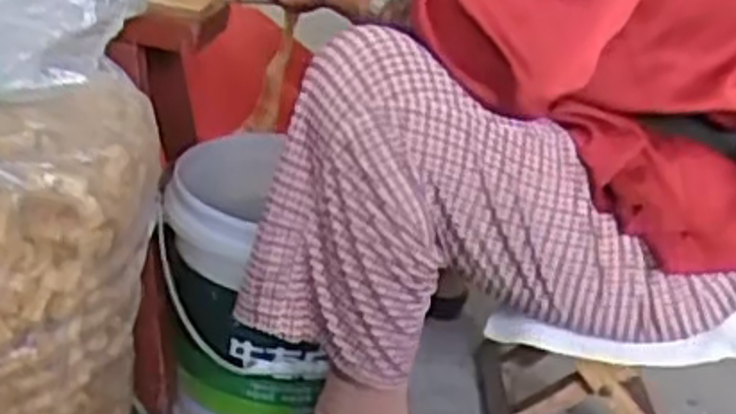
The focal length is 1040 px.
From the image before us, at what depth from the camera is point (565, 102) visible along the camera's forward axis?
0.905 metres

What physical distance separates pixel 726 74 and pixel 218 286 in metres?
0.499

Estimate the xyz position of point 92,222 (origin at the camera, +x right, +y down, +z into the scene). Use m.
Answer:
(-0.207, 0.011, 0.769)

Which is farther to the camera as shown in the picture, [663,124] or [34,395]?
[663,124]

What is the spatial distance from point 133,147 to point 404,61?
225 millimetres

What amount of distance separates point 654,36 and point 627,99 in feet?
0.185

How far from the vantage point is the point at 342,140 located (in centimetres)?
83.0

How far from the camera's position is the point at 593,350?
102.9 centimetres

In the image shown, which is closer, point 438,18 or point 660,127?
point 438,18

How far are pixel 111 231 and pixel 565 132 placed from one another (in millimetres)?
391

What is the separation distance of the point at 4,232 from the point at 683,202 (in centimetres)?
56.2

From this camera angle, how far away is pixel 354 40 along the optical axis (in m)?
0.833

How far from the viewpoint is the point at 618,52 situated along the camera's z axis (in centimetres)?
89.5

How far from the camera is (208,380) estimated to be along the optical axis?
107.6 centimetres

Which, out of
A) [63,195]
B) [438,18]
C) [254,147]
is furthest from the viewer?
[254,147]

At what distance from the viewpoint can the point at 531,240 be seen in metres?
0.905

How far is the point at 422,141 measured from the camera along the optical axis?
0.842 metres

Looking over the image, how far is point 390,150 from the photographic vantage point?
0.832 meters

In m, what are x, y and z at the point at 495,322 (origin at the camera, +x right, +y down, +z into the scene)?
(0.125, 0.113, 1.037)

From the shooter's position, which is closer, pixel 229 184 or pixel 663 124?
pixel 663 124

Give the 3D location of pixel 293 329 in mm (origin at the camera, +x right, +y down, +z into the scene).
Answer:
(-66, 108, 919)

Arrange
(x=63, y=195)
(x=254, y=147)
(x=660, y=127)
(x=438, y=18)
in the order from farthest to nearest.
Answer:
1. (x=254, y=147)
2. (x=660, y=127)
3. (x=438, y=18)
4. (x=63, y=195)

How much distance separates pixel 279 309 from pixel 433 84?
23.7 cm
